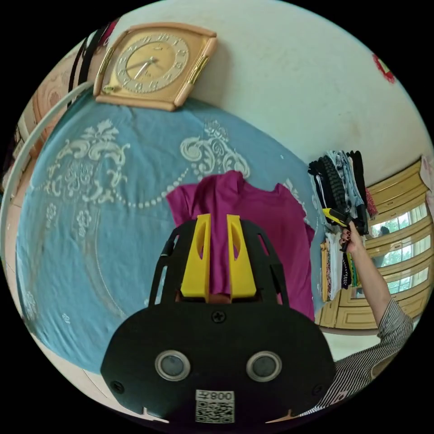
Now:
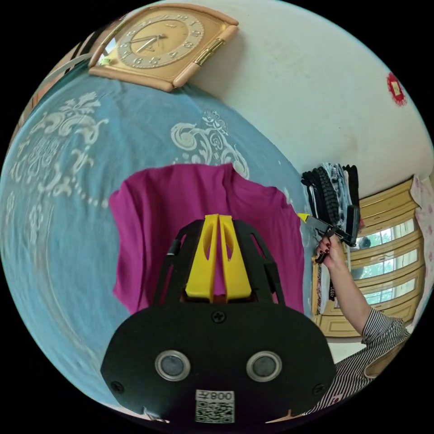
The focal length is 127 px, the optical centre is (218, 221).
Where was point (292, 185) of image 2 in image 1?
[297, 176]
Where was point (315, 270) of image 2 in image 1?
[324, 256]
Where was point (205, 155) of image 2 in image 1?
[209, 163]
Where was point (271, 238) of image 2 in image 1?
[272, 225]
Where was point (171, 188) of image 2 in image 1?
[185, 191]
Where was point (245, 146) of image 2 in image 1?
[244, 147]
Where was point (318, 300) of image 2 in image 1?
[328, 286]
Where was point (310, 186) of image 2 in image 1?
[317, 175]
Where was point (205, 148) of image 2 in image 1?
[209, 156]
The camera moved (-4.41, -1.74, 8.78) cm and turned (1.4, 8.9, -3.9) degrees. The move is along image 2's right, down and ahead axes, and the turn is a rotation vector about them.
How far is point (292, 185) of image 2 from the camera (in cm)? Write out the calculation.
In image 1: (297, 176)
Lens distortion: too large to triangulate
Depth ≈ 65.6 cm
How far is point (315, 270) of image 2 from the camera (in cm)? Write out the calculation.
In image 1: (324, 256)
Lens distortion: too large to triangulate
Depth ≈ 59.0 cm
